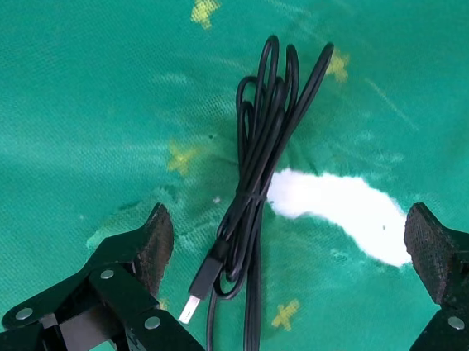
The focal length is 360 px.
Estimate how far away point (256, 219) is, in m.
0.146
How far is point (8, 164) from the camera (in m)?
0.134
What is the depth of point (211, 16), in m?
0.142
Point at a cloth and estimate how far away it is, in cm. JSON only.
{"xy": [337, 205], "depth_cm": 15.8}
